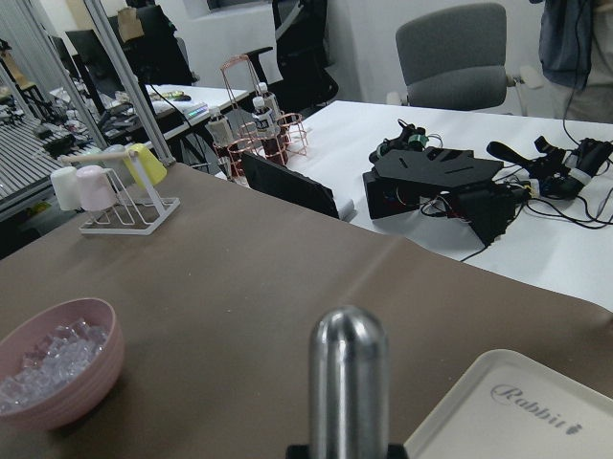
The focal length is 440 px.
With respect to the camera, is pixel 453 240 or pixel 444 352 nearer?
pixel 444 352

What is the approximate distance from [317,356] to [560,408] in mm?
461

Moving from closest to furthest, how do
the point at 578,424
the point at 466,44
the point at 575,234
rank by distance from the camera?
the point at 578,424 < the point at 575,234 < the point at 466,44

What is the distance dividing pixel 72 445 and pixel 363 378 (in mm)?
659

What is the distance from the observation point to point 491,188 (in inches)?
32.06

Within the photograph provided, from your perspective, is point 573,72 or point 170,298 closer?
point 170,298

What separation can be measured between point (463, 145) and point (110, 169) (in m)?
0.929

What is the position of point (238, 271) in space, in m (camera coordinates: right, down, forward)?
(-0.134, 0.084, 0.862)

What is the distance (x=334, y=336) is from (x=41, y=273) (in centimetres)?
120.3

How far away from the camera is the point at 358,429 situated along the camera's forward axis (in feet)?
0.346

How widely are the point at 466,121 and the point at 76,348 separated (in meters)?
1.205

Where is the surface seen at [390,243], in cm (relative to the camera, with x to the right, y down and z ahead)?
(14.9, 2.8, 80.0)

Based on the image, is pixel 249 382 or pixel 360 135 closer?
pixel 249 382

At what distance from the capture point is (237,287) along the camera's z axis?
81.7 cm

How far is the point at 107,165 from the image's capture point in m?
1.071

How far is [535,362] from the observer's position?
50.7 cm

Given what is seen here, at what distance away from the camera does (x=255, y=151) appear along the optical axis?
56.28 inches

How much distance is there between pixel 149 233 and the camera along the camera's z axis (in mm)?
1119

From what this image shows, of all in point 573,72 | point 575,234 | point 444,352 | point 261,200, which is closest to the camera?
point 444,352

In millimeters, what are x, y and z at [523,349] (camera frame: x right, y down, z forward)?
(262, 148, 538)

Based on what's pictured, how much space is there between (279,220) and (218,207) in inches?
8.89

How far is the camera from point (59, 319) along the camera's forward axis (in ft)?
2.300

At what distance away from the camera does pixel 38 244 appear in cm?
128.1
